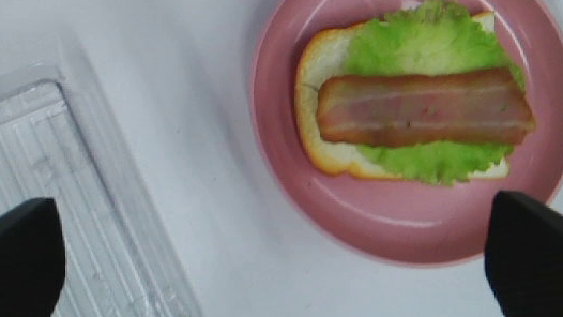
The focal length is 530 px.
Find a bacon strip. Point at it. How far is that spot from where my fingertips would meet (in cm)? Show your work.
Where the fingertips would meet: pixel (275, 231), depth ~ 12.1 cm
Bacon strip: pixel (477, 106), depth ~ 33.1 cm
Forward = object depth - fingertip depth = 33.1 - 12.1 = 21.0 cm
Right of the fingertips ~ 12.6 cm
Down from the fingertips ~ -2.3 cm
Distance = sqrt(forward**2 + right**2 + down**2) = sqrt(21.0**2 + 12.6**2 + (-2.3)**2) = 24.6 cm
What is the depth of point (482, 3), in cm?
35.4
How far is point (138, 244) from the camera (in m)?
0.340
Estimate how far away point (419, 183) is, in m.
0.348
